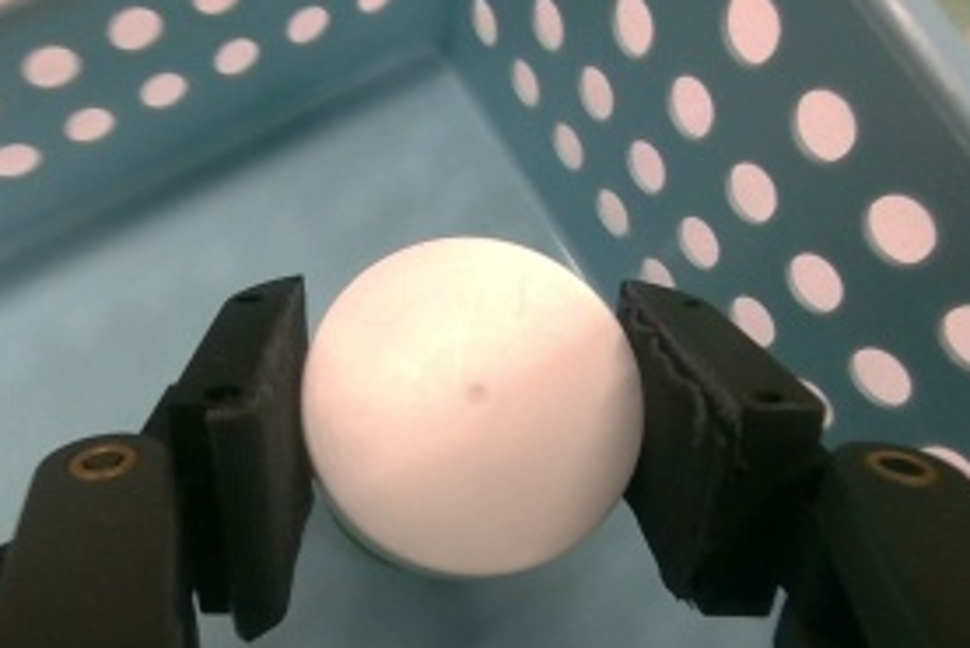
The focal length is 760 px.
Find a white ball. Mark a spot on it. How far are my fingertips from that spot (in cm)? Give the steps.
Where the fingertips would meet: pixel (443, 380), depth: about 10.8 cm
White ball: pixel (474, 404), depth: about 8.0 cm
Ahead = object depth - fingertip depth = 8.0 - 10.8 = -2.8 cm
Right of the fingertips: about 0.2 cm
Down from the fingertips: about 0.4 cm
Distance = sqrt(ahead^2 + right^2 + down^2) = sqrt((-2.8)^2 + 0.2^2 + 0.4^2) = 2.8 cm
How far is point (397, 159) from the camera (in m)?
0.16
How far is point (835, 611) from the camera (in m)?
0.07
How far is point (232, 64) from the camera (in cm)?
14.2
